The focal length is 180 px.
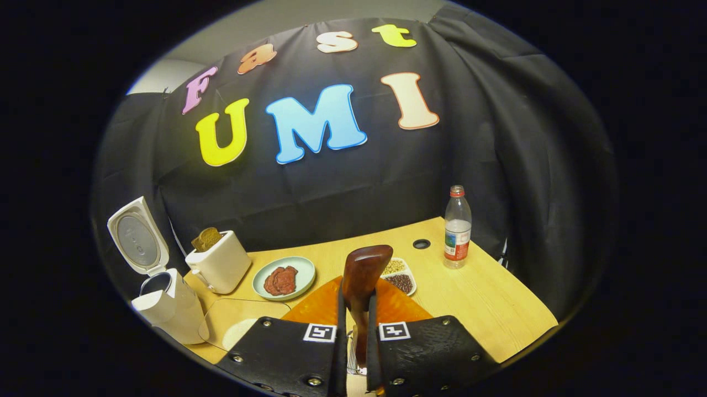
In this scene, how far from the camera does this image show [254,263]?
580 millimetres

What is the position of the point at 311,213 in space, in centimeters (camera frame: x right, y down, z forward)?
(-16.7, 5.7, 68.5)

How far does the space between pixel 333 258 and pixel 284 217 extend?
29.1cm

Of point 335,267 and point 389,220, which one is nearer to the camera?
point 335,267

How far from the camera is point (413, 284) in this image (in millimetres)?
340

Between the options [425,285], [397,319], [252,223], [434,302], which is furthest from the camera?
[252,223]

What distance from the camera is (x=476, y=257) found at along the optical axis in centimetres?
36.1

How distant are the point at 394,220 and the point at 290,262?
434 millimetres

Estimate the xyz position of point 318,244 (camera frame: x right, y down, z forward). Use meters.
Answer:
(-0.138, 0.194, 0.668)

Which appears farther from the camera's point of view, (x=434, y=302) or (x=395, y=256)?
(x=395, y=256)

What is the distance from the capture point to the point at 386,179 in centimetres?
65.8

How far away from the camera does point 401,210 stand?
69.2cm

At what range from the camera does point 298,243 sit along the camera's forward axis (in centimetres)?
71.8

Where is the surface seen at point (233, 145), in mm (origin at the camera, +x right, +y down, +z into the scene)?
(-513, -268, 591)

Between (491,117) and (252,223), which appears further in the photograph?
(252,223)

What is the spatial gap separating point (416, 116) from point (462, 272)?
0.62 metres

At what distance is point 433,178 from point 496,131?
356 millimetres

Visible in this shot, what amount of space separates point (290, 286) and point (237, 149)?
630 millimetres

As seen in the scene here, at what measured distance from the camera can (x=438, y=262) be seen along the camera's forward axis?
401 mm

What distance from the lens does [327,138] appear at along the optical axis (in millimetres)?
615

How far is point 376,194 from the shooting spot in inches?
26.49

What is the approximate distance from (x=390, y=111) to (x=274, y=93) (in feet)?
1.59

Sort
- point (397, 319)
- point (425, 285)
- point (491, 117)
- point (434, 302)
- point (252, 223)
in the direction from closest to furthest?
1. point (397, 319)
2. point (434, 302)
3. point (425, 285)
4. point (491, 117)
5. point (252, 223)
